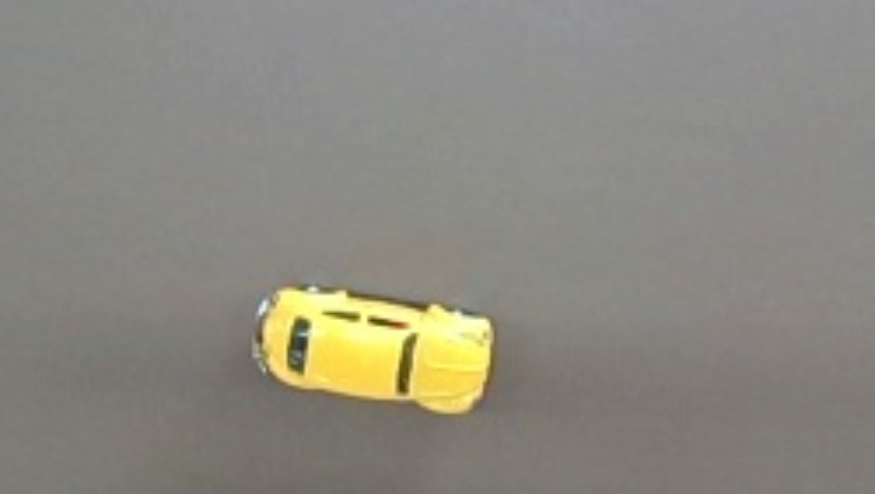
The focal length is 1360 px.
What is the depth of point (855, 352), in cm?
64.7
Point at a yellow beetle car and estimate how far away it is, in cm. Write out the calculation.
Pixel: (320, 341)
Edges: (257, 327), (488, 367)
Size in pixels = √((488 - 257)² + (367 - 327)²) = 234 px
Actual size ≈ 10.8 cm
Distance from the camera = focal length × actual size / size in pixels = 1360 × 10.8 / 234 = 62.8 cm
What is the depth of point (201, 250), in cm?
64.4
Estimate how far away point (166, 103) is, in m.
0.634
